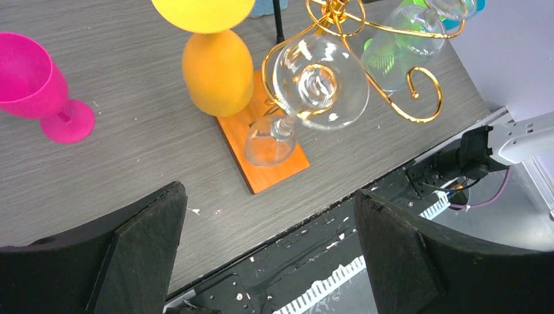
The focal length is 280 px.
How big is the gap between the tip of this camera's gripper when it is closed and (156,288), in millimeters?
68

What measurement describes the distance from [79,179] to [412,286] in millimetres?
497

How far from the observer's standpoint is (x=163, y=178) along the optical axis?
1.551 feet

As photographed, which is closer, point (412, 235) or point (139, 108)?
point (412, 235)

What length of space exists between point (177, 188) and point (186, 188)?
1.187 feet

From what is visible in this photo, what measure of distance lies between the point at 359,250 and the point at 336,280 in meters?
0.074

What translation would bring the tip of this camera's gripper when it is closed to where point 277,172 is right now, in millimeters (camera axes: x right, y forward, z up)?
(4, 363, -8)

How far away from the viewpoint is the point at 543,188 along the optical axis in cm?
72.5

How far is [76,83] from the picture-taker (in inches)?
18.46

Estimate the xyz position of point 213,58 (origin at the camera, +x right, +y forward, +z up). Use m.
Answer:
(-0.062, 0.275, 0.097)

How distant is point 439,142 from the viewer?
0.667m

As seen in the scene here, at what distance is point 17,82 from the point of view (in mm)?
355

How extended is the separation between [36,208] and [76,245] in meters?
0.464

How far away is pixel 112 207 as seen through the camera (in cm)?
44.1

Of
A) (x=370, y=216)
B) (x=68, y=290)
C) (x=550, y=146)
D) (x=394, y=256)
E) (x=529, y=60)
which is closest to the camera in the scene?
(x=68, y=290)

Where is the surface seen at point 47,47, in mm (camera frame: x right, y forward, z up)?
(-386, 469, 185)

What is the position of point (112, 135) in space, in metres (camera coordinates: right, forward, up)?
(-0.274, 0.465, 0.036)

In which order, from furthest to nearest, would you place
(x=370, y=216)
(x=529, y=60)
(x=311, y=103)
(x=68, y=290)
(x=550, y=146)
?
1. (x=529, y=60)
2. (x=550, y=146)
3. (x=311, y=103)
4. (x=370, y=216)
5. (x=68, y=290)

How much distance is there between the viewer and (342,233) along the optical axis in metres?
0.540

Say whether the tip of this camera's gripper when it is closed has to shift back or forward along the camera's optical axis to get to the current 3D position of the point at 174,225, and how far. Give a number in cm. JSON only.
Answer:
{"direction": "back", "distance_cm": 1.9}

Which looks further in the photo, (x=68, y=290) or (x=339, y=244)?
(x=339, y=244)

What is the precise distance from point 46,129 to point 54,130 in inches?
0.48

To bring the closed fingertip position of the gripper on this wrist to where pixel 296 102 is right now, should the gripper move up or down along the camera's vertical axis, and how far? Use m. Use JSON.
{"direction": "up", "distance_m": 0.053}

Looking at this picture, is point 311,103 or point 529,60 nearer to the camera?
point 311,103

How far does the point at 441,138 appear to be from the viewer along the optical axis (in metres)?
0.672

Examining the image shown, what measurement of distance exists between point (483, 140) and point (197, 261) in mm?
552

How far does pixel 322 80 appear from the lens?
19.0 centimetres
